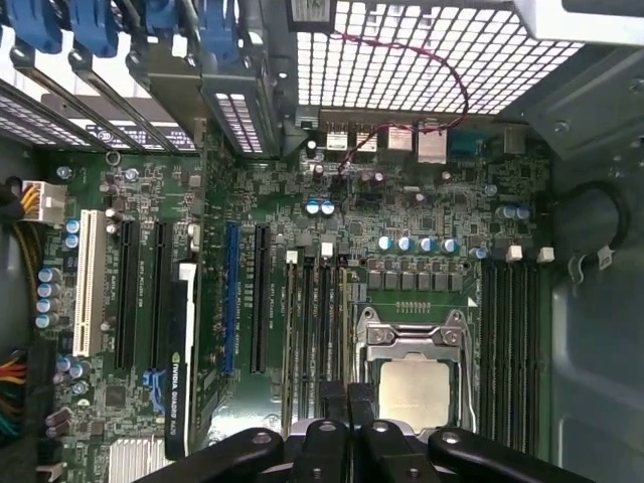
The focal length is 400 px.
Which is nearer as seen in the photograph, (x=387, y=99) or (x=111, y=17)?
(x=111, y=17)

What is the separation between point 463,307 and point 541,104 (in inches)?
4.93

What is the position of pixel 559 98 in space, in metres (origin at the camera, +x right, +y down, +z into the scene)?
(0.113, -0.070, 0.185)

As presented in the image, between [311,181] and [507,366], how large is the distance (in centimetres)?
17.0

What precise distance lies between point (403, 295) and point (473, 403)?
8.1 cm

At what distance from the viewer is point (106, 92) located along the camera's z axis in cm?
16.2

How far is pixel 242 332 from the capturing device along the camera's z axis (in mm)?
248

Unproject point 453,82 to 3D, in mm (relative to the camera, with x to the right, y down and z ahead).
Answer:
(62, -77, 185)

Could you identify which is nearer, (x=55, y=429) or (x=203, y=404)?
(x=203, y=404)

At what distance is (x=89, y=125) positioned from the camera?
0.204 meters

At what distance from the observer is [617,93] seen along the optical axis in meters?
0.158

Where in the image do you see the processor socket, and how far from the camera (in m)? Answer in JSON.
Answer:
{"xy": [415, 386], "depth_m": 0.243}

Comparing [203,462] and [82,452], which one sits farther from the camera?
[82,452]

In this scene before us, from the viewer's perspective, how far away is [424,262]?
254 millimetres

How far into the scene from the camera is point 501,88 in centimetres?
19.0

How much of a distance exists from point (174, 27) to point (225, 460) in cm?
13.8

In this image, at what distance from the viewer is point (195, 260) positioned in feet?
0.635

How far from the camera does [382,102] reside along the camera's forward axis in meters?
0.211
